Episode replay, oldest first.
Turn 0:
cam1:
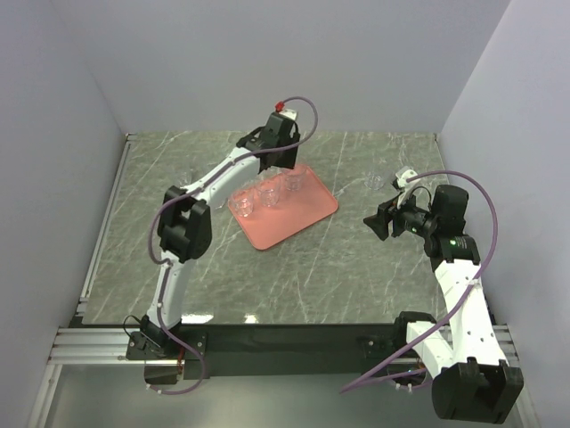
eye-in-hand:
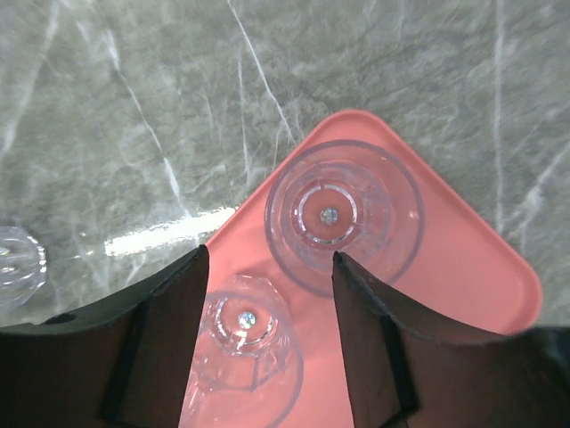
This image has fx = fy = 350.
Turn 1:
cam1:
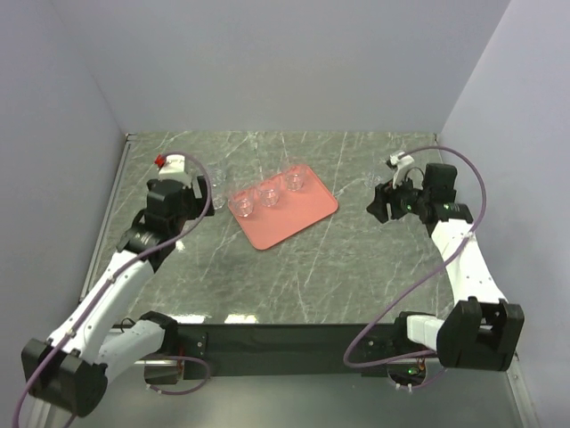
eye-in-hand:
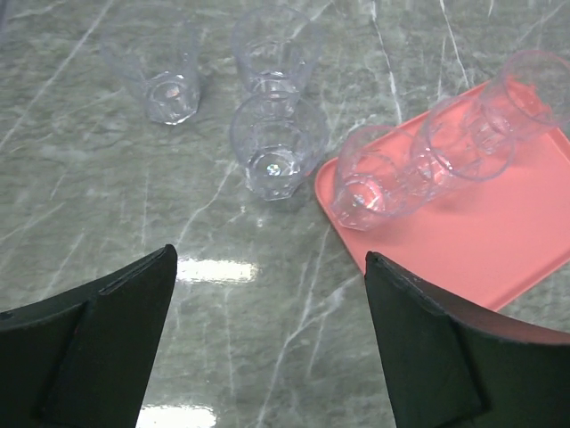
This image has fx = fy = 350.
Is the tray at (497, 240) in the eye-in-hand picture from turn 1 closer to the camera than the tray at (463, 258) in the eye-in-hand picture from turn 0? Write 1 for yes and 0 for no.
0
